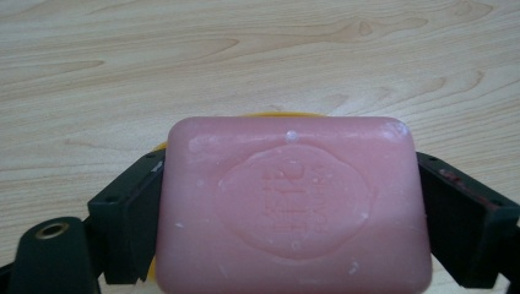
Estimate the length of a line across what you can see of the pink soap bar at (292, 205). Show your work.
Real size ≈ 7.4 cm
Opposite edges: (161, 205), (422, 205)
Size in the image = 422 - 161 = 261 px
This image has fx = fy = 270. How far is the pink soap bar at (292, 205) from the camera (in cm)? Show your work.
Depth = focal length * real size / size in the image = 270 * 7.4 / 261 = 7.7 cm
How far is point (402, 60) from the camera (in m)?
0.21
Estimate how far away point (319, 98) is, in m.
0.19
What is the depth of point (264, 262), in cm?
6.8
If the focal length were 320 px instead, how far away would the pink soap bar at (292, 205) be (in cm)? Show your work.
Depth = focal length * real size / size in the image = 320 * 7.4 / 261 = 9.1 cm
